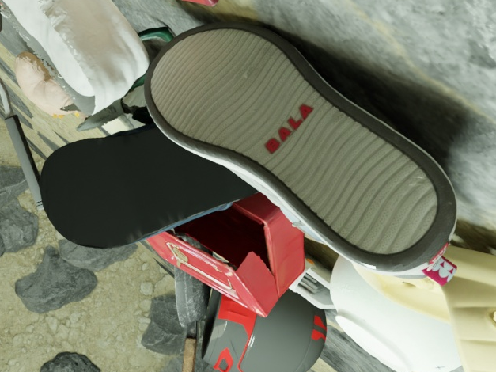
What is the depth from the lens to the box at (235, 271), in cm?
74.5
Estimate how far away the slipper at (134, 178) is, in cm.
68.4
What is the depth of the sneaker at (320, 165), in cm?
49.7
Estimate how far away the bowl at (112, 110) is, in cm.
80.0
